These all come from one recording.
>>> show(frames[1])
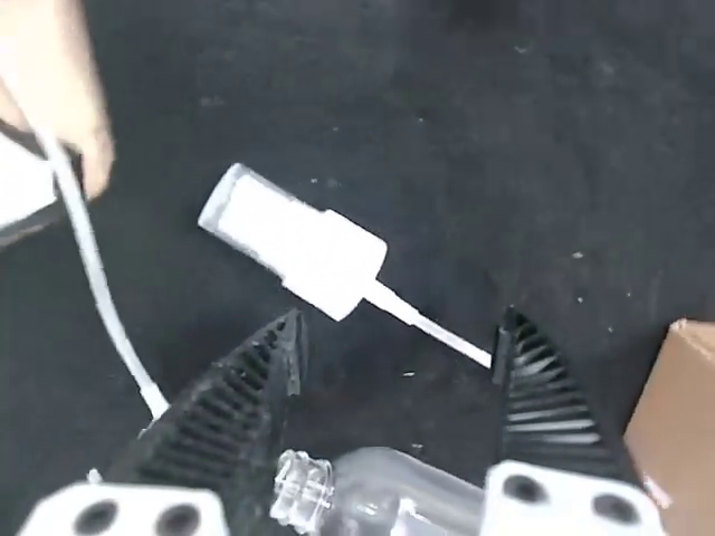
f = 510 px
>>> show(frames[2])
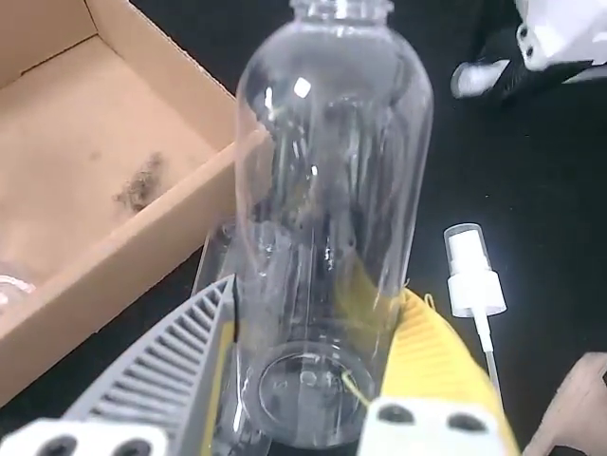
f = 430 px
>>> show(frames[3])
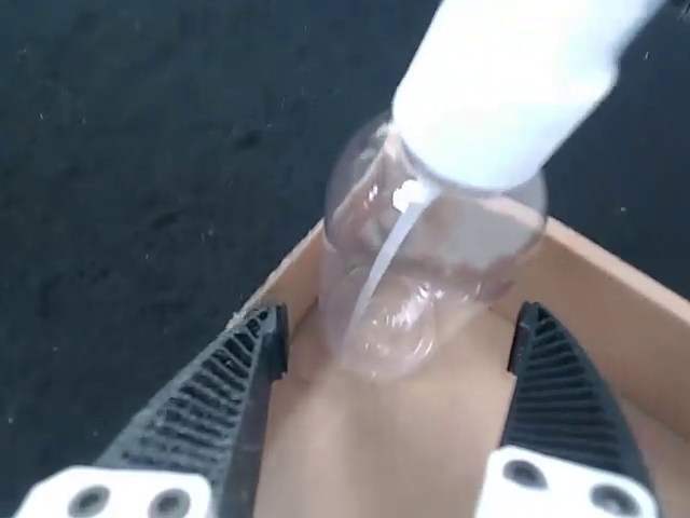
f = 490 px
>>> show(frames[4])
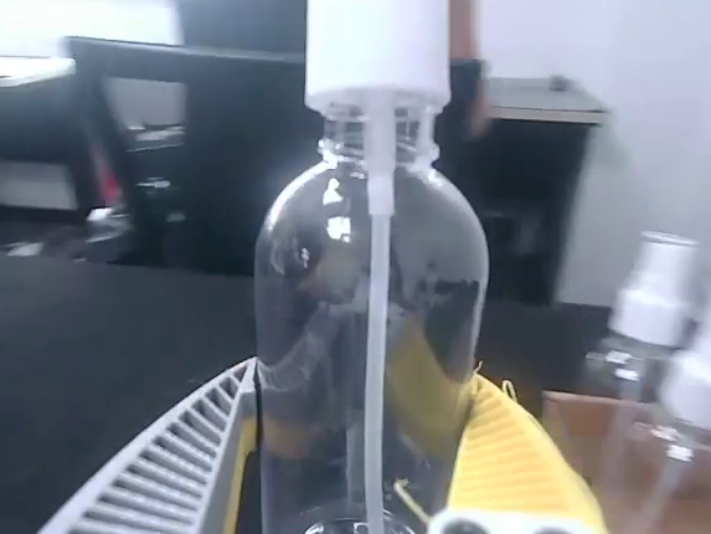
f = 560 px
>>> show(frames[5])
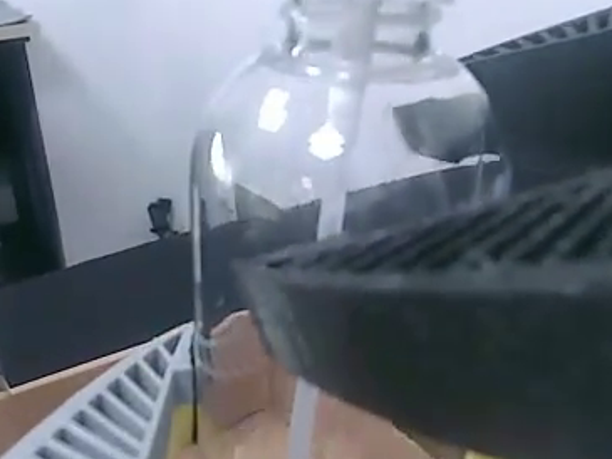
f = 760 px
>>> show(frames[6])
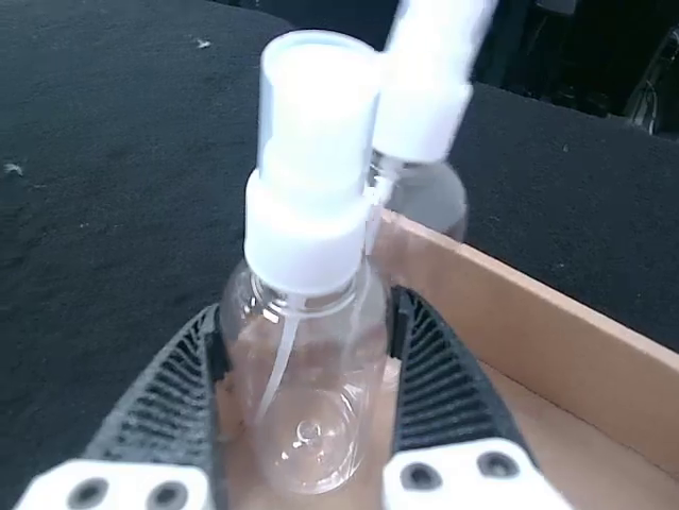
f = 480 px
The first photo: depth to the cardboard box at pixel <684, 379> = 14.6 centimetres
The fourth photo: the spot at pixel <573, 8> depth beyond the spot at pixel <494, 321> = 105.3 centimetres
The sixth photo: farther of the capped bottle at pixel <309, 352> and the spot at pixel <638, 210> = The spot at pixel <638, 210>
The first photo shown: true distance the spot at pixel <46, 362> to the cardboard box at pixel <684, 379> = 18.5 centimetres
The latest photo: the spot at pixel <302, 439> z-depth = 12.8 centimetres
